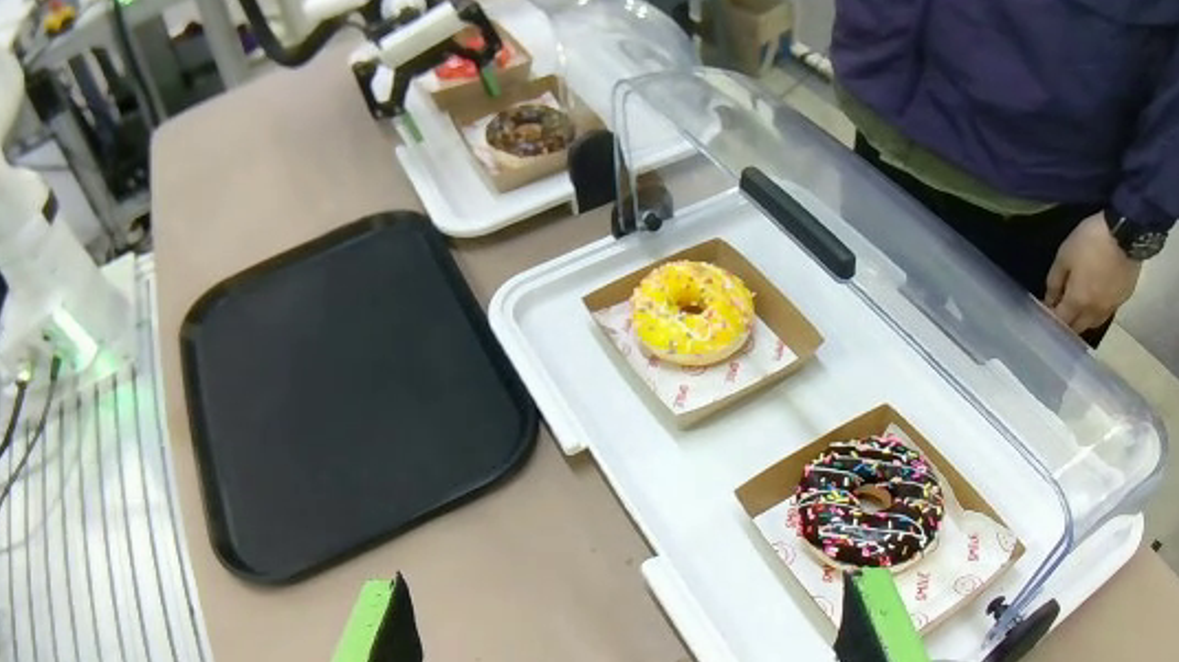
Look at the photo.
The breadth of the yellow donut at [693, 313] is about 8.9 cm.
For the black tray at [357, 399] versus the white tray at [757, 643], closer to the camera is the white tray.
